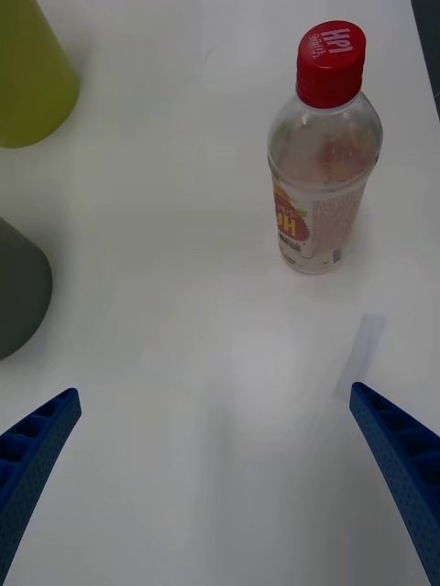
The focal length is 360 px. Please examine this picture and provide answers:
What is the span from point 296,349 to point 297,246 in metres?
0.094

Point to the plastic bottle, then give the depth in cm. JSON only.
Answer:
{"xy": [321, 165], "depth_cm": 20.2}

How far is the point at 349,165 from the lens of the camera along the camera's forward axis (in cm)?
20.2

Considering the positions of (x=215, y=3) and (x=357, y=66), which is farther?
(x=215, y=3)

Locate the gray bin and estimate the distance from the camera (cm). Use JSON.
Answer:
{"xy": [18, 289], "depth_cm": 35.2}

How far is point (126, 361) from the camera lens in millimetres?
361

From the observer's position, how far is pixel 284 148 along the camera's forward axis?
0.673 feet

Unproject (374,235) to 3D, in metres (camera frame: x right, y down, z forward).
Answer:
(0.149, -0.057, 0.344)

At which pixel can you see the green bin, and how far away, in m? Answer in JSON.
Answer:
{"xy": [27, 79], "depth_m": 0.413}

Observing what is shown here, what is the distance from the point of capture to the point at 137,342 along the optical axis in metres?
0.364

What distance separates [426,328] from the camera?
1.020 feet

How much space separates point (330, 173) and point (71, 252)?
314 mm

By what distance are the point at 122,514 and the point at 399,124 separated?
46.8 cm

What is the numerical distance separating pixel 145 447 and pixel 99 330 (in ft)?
0.414

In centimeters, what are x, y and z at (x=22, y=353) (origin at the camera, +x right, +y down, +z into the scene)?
(-21.3, 6.4, 38.9)

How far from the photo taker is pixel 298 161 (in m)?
0.205

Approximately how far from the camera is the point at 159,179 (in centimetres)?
41.8

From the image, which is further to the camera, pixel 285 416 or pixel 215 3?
pixel 215 3

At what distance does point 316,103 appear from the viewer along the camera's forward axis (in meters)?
0.177
